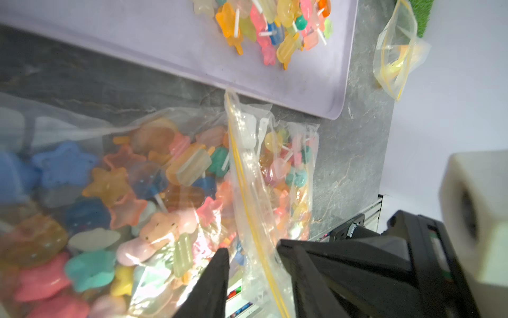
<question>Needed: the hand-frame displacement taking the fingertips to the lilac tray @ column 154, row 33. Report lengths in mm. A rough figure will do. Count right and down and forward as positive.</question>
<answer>-65, -102, 73</answer>
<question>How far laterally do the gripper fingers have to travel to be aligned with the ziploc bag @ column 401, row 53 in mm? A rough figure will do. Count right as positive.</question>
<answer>282</answer>
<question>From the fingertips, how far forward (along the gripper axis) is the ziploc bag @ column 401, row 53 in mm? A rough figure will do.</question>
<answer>329</answer>
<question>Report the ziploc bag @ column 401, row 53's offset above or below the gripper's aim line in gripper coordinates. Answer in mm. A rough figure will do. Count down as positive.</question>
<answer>-99</answer>
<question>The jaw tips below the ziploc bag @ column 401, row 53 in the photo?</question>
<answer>yes</answer>
